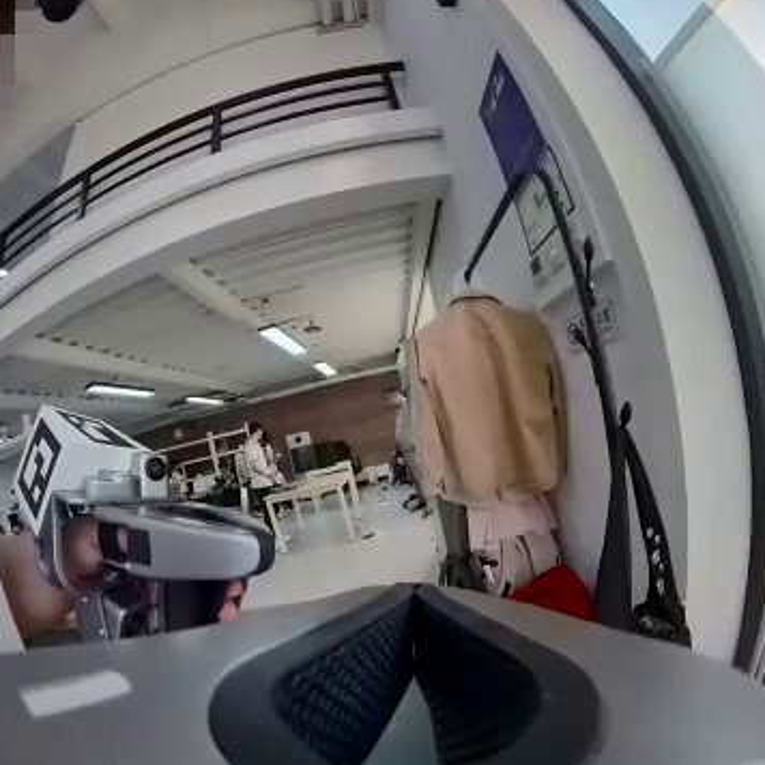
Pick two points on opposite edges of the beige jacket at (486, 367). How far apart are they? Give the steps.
Real size ≈ 75.5 cm
Endpoints: (483, 294), (493, 498)
Apparent size = √((493 − 483)² + (498 − 294)²) = 204 px
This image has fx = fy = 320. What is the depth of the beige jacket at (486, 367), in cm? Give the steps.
Depth = focal length × real size / apparent size = 320 × 75.5 / 204 = 118.4 cm
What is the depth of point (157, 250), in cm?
152.4
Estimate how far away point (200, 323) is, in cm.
333.3
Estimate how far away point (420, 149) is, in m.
1.600
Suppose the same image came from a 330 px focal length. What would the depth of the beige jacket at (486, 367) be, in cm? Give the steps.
Depth = focal length × real size / apparent size = 330 × 75.5 / 204 = 122.1 cm
